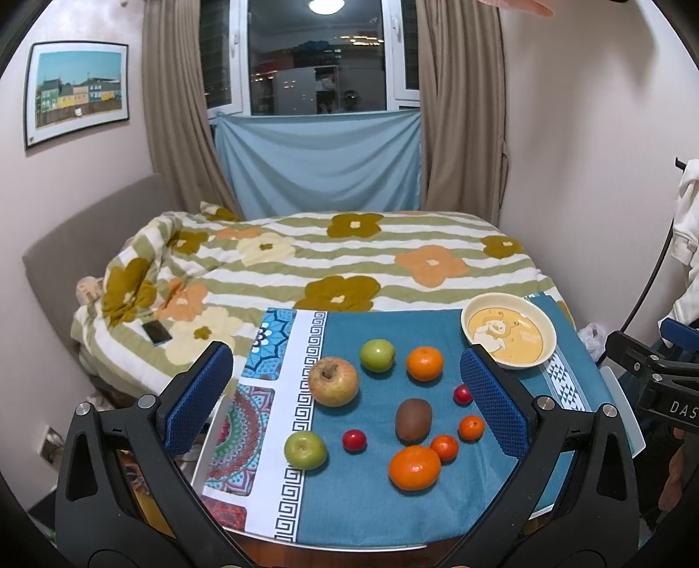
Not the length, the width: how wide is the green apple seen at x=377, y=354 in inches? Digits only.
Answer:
2.0
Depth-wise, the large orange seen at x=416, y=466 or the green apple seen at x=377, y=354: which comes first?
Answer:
large orange
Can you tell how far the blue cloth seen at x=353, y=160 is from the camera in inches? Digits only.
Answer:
62.5
